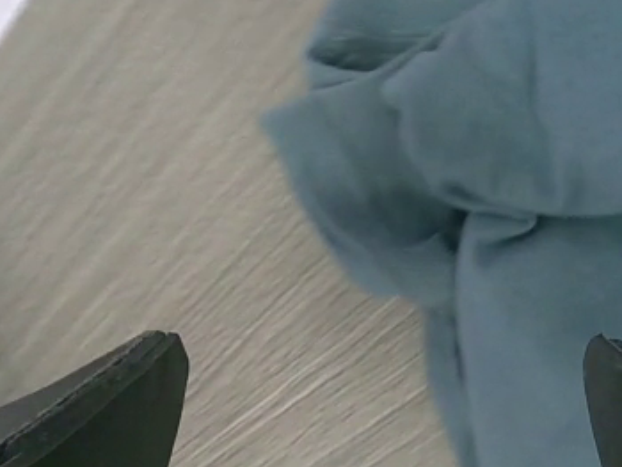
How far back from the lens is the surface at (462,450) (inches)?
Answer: Around 8.3 inches
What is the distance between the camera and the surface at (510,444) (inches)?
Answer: Around 7.4 inches
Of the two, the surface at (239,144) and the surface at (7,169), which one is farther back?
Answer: The surface at (7,169)
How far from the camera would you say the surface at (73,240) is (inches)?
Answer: Around 12.9 inches
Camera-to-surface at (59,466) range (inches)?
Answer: Around 3.8 inches
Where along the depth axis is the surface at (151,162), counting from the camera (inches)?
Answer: Around 11.7 inches
